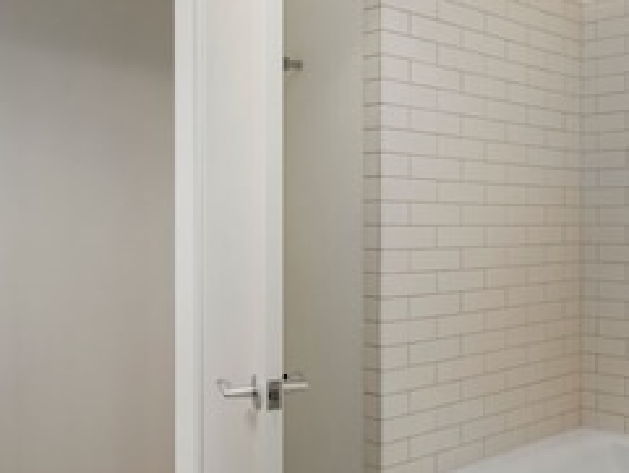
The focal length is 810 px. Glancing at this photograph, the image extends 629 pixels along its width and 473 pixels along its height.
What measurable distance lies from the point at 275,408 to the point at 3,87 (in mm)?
2393

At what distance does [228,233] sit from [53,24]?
6.78 feet

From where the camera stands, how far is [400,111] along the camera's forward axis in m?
2.12

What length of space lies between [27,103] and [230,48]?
6.01 feet

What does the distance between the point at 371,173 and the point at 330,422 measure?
27.0 inches

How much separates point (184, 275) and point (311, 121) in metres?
0.60

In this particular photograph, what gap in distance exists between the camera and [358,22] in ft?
7.14

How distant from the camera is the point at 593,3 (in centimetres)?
262

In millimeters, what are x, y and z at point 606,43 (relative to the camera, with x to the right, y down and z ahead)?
(950, -631, 2574)

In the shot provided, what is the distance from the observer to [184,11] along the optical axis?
2531 millimetres

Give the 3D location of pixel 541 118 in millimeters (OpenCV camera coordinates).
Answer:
(716, -371, 2511)

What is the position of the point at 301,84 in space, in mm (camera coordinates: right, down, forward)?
(-22, -419, 2377)

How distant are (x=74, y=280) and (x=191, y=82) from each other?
1488 millimetres

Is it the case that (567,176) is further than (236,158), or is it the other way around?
(567,176)

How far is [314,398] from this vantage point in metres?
2.29

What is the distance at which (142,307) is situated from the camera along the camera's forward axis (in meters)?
3.85

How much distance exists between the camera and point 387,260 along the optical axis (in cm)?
208

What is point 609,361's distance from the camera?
2.54 meters

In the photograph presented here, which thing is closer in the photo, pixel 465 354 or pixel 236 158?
pixel 236 158

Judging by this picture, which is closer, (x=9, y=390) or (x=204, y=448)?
(x=204, y=448)

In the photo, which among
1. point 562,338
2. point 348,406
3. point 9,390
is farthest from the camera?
point 9,390

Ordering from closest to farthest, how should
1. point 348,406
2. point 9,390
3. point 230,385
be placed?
point 230,385
point 348,406
point 9,390

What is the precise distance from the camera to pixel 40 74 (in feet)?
11.9
